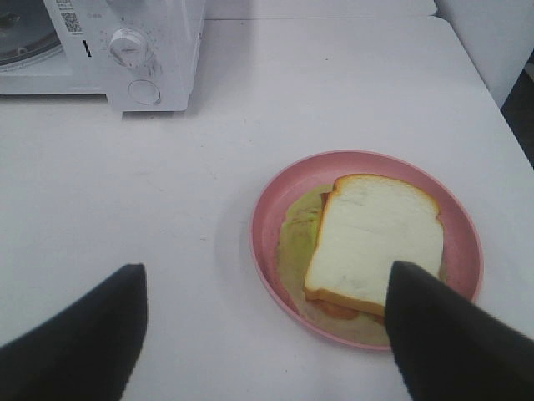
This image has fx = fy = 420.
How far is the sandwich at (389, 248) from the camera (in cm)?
33.7
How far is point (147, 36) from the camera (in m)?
0.436
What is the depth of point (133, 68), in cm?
46.6
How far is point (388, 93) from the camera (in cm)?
56.1
